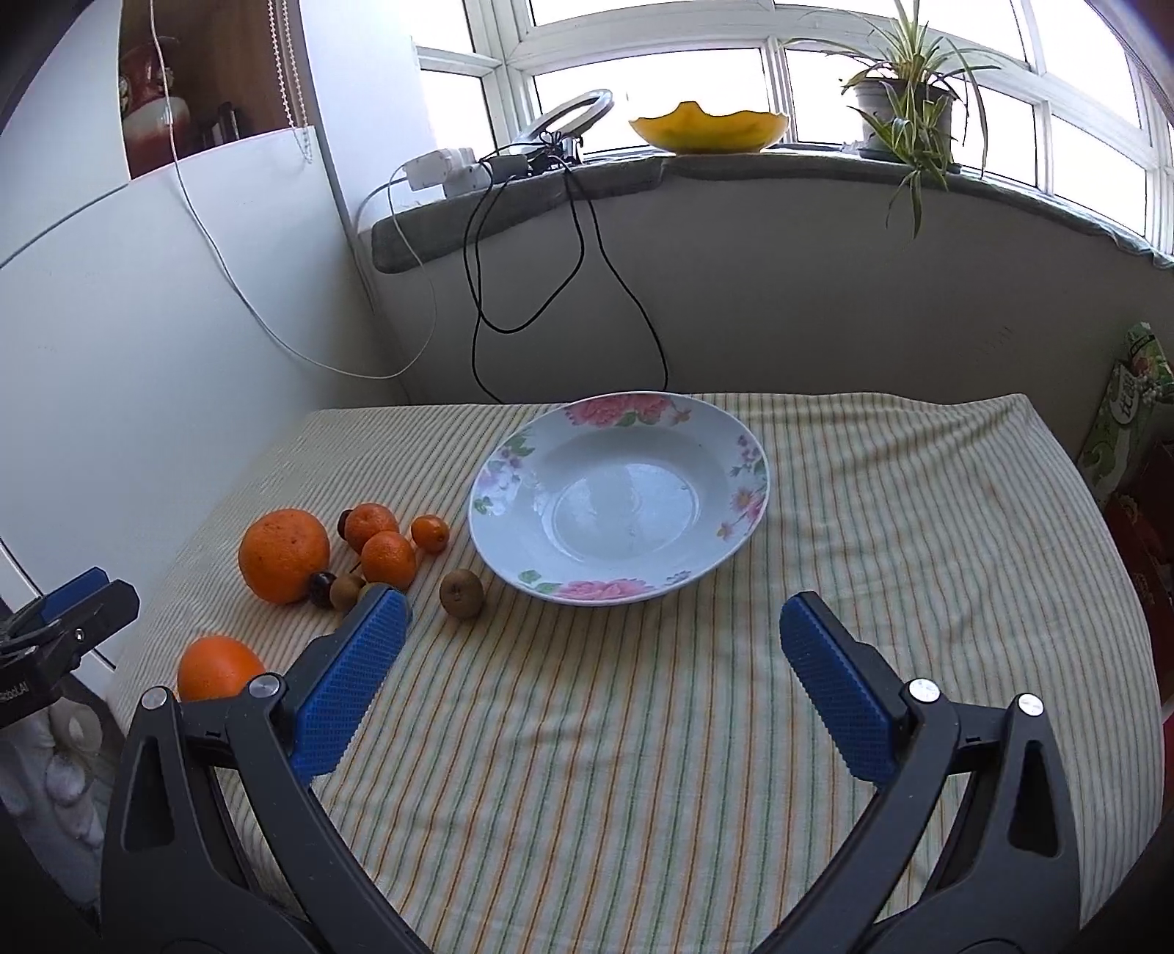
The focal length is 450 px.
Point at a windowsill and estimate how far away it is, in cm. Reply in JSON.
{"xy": [734, 169], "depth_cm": 39.0}
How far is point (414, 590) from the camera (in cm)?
26.3
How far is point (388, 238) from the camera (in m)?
0.533
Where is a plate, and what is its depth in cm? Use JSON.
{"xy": [617, 500], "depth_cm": 28.8}
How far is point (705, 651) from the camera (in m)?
0.199
